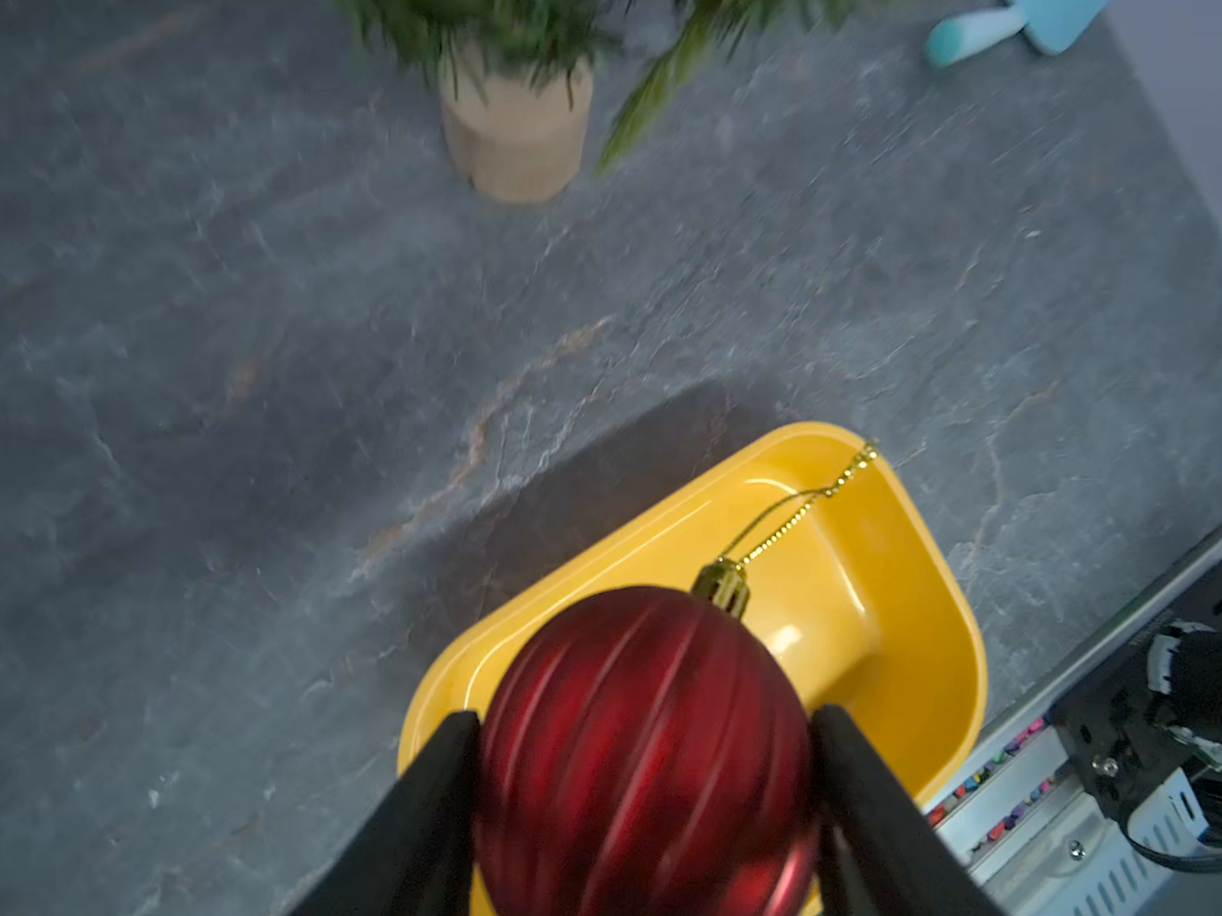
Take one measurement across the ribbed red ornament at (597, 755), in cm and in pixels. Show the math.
Actual span ≈ 4.6 cm
Endpoints: (480, 755), (811, 755)
Apparent span = 811 − 480 = 331 px
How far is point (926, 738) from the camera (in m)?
0.259
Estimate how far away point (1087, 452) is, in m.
0.379
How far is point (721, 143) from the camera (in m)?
0.349
